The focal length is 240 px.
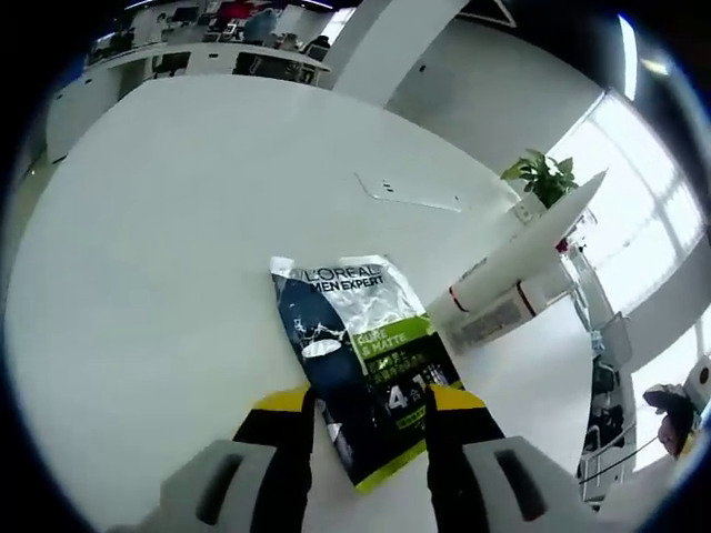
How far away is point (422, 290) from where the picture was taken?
21.7 cm

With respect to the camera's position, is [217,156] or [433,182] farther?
[433,182]

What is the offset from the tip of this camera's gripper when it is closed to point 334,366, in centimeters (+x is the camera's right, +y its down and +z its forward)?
(-1.6, 0.1, 1.0)

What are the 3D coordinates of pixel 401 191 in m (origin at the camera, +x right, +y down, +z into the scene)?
(0.051, -0.130, 0.318)

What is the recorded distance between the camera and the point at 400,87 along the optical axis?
2.464 metres

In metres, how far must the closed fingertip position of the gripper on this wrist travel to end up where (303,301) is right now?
0.059

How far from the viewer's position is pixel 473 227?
15.46 inches

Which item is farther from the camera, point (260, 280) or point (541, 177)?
point (541, 177)

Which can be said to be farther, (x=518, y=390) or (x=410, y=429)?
(x=518, y=390)

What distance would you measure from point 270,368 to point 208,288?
63 millimetres

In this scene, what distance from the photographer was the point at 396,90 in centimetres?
252.6

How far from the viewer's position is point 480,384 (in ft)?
0.617

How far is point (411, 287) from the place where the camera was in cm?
21.2

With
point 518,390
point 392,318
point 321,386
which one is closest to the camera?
point 321,386

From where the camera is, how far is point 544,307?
0.122 m

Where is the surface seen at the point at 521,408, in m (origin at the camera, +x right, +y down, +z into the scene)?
(0.180, 0.146, 0.198)

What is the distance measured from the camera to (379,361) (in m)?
0.149

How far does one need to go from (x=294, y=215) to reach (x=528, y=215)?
2.987 ft

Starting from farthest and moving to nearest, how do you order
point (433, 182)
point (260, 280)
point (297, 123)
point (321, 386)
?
point (433, 182) > point (297, 123) > point (260, 280) > point (321, 386)

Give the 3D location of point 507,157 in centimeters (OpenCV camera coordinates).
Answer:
(146.1, -129.1, 185.5)

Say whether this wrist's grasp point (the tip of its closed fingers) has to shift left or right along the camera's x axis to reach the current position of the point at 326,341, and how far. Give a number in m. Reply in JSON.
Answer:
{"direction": "left", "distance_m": 0.022}

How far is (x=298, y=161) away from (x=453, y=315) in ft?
0.771

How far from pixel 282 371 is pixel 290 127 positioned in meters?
0.343

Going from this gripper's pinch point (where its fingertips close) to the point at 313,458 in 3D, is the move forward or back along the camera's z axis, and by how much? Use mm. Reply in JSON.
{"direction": "back", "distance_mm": 25}

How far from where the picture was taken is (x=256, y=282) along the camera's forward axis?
5.62 inches

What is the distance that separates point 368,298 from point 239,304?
0.304ft

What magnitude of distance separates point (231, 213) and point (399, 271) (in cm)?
15.3
